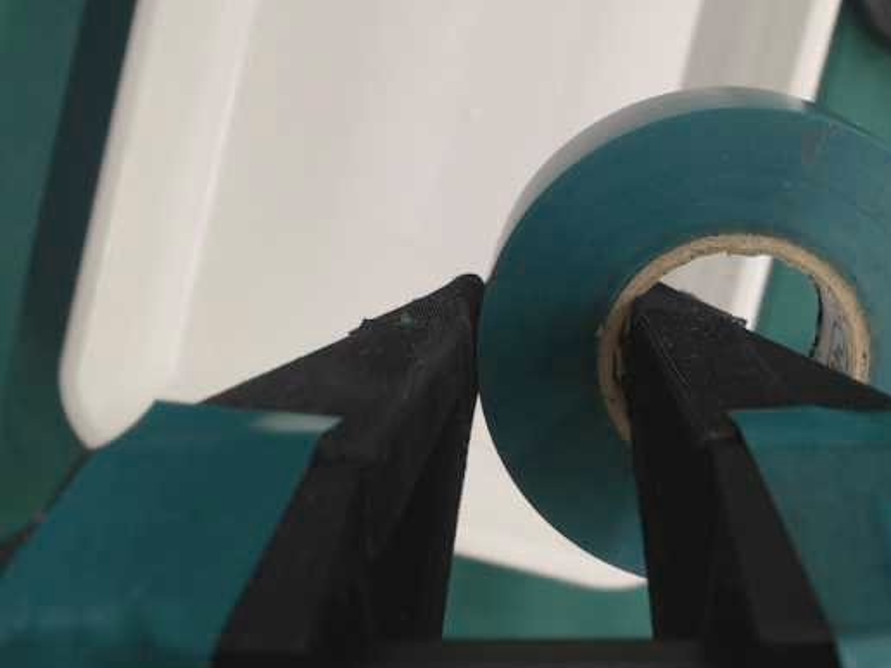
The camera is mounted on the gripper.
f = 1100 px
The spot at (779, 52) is 0.027 metres above the work surface.
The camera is 0.411 metres above the work surface.
